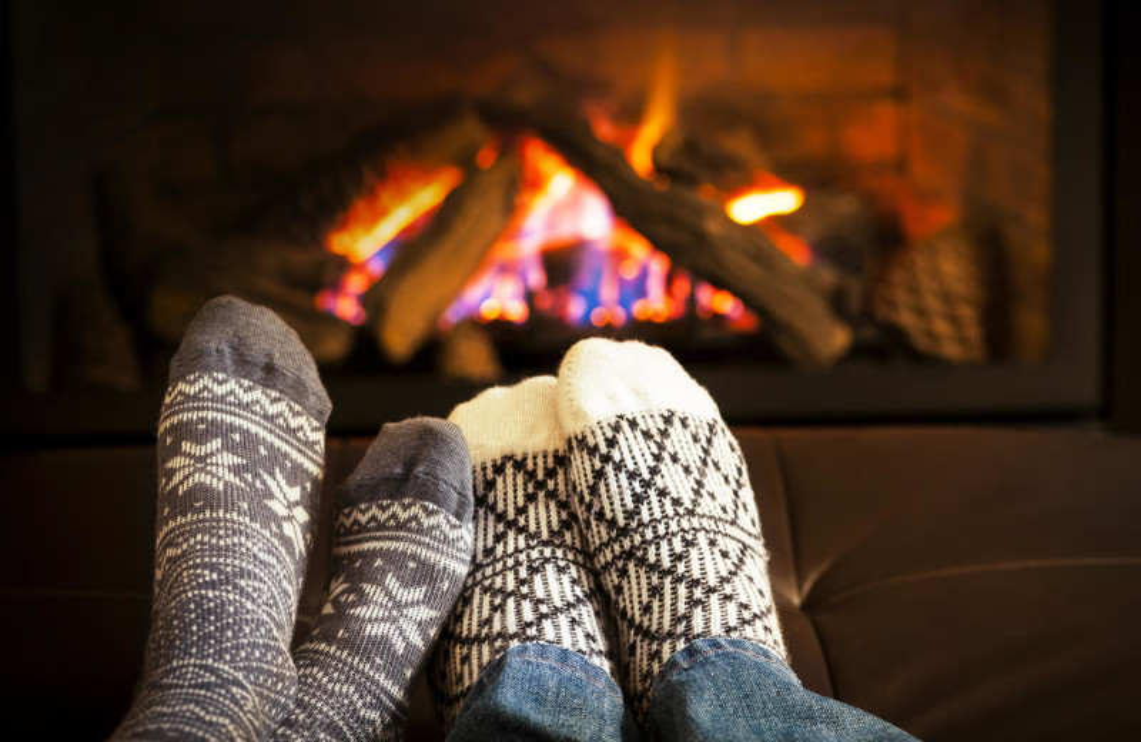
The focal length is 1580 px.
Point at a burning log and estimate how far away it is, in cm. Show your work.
Position in the image: (689, 229)
Edges: (507, 92), (846, 348)
Size in pixels = sqrt((846 - 507)^2 + (348 - 92)^2) = 425 px
True size: about 44.0 cm
Distance = focal length * true size / size in pixels = 1580 * 44.0 / 425 = 163.6 cm
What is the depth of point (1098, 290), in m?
1.652
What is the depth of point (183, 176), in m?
1.703
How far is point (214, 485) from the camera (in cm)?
102.3
